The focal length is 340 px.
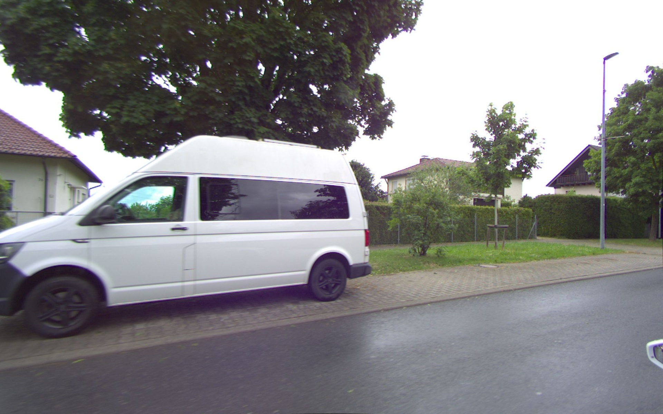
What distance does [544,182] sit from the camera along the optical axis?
47.0 metres

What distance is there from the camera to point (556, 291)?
6.73m

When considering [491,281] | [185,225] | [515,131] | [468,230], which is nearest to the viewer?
[185,225]

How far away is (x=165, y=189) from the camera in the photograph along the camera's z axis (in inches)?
204

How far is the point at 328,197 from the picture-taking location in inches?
225

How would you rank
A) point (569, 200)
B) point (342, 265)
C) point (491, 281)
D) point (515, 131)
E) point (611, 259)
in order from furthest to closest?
point (569, 200), point (515, 131), point (611, 259), point (491, 281), point (342, 265)

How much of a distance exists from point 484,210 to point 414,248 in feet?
35.6

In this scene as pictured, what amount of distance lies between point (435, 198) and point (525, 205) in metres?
18.0

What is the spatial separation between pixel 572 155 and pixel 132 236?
5222cm

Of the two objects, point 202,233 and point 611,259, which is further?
point 611,259

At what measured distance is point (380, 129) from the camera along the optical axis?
947cm

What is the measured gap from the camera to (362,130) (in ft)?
31.6

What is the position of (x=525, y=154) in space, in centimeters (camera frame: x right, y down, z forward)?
(808, -221, 1433)

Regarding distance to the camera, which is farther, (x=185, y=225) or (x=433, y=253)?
(x=433, y=253)

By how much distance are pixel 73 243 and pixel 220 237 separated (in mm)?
1583

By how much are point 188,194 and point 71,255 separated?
139 cm

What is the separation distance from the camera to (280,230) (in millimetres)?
5039

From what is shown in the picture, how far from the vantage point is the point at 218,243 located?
4.54 meters

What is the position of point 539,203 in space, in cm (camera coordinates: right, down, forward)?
(1485, -42, 2458)

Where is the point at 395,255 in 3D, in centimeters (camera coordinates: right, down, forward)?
(198, 141, 1092)

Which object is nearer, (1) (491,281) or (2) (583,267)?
(1) (491,281)

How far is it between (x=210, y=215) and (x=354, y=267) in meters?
2.49

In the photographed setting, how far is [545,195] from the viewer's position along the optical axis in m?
24.2
